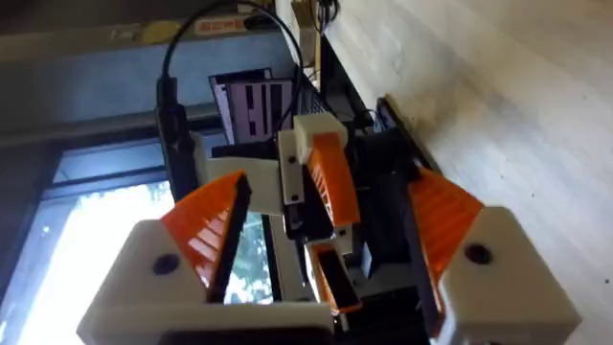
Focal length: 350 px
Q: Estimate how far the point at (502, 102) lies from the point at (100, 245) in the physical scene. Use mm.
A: 3442 mm
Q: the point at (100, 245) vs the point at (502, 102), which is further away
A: the point at (100, 245)
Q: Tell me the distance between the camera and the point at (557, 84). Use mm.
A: 253 mm
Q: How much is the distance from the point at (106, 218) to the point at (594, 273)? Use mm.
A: 3599 mm
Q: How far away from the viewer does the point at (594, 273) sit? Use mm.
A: 246 mm
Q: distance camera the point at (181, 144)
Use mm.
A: 348 mm
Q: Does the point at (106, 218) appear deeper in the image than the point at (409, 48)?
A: yes
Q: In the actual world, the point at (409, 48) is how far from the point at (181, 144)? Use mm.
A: 315 mm
